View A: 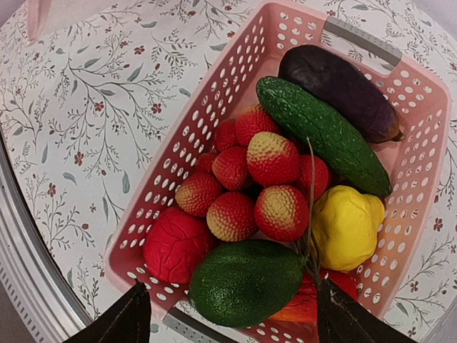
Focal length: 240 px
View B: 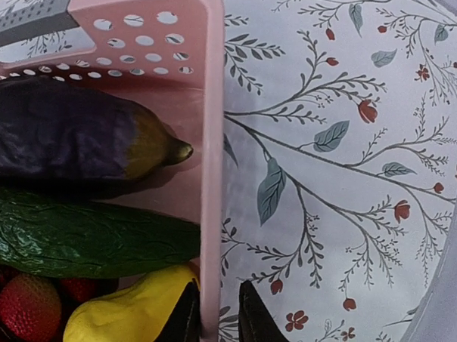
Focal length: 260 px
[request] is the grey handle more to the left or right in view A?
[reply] Right
